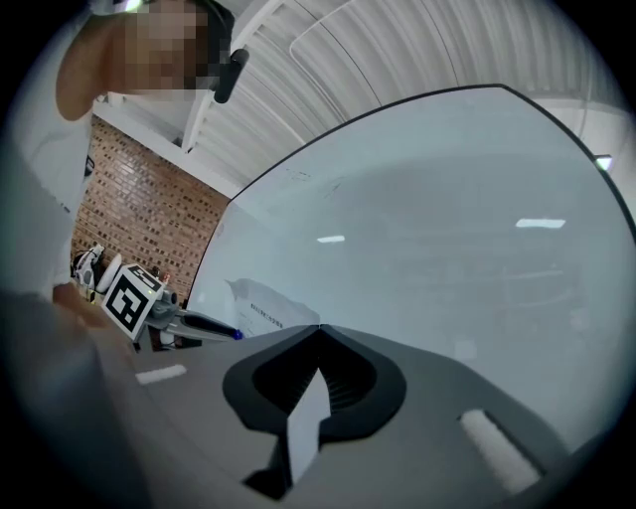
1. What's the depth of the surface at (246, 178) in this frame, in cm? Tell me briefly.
Along the camera's viewing axis, the surface at (246, 178) is 210.6 cm out.
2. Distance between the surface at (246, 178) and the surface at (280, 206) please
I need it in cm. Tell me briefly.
The surface at (280, 206) lies at a distance from the surface at (246, 178) of about 234.1 cm.
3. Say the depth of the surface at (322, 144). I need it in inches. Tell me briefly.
Relative to the camera, the surface at (322, 144) sits at a depth of 13.8 in.
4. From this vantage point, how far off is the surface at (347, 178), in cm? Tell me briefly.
In this image, the depth of the surface at (347, 178) is roughly 22.5 cm.
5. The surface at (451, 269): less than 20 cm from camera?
yes
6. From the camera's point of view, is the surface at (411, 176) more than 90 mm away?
yes
